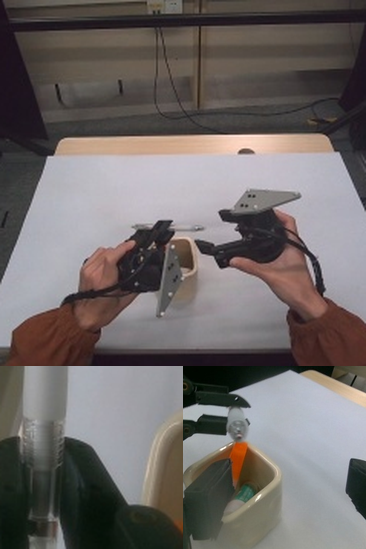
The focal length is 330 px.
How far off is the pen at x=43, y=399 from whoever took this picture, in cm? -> 8.5 cm.
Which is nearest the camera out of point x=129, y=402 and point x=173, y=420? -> Point x=173, y=420.
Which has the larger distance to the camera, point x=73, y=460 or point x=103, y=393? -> Point x=103, y=393.
